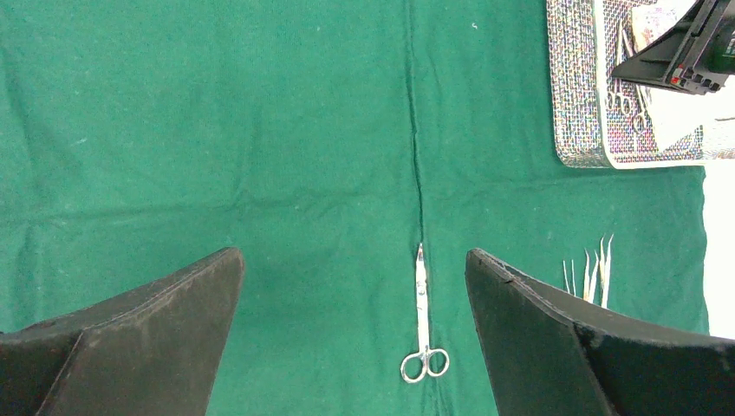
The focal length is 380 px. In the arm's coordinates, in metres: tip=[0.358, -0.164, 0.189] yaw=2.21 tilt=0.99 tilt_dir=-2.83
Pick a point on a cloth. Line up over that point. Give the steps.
Cloth: at (217, 123)
Where the gripper would land: (265, 238)
Error right in the image ≈ -0.038 m
Error up in the image ≈ 0.089 m
Image right, in the arm's axes = (cos(yaw), sin(yaw)) = (cos(2.21), sin(2.21)) = (-0.597, 0.803)
Image up, in the arm's axes = (-sin(yaw), cos(yaw)) = (-0.803, -0.597)
Move = error right × image right + error up × image up = -0.038 × (-0.597, 0.803) + 0.089 × (-0.803, -0.597) = (-0.049, -0.084) m
Goal = tip + move = (0.358, -0.164) + (-0.049, -0.084) = (0.309, -0.248) m
Length of the move = √((-0.049)² + (-0.084)²) = 0.097 m
Lined up before moving (within 0.02 m)? 0.097 ≥ 0.02, so no
